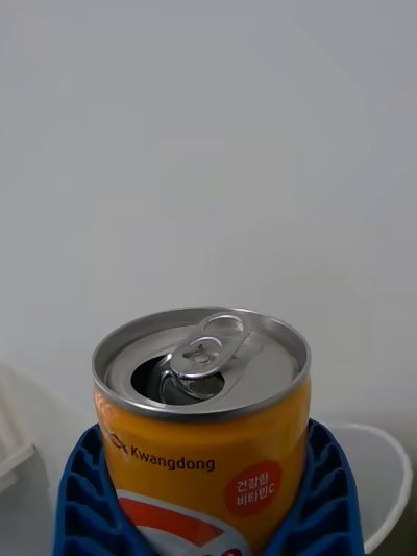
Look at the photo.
Prompt: is pixel column 69, row 216 behind pixel column 259, row 76 depth-wise
Yes or no?
Response: yes

Prompt: Which is nearer to us in this shot, pixel column 93, row 28 or pixel column 55, row 426? Tell me briefly.
Response: Pixel column 93, row 28.

Prompt: What distance separates pixel column 21, row 228 from the camera (millimeters)? Tell me briefly.
Response: Roughly 638 mm from the viewpoint.

Prompt: How far is pixel column 55, row 426 away from pixel column 21, row 228 (millimeters)? Tell me briefly.
Response: I'd say 386 mm.

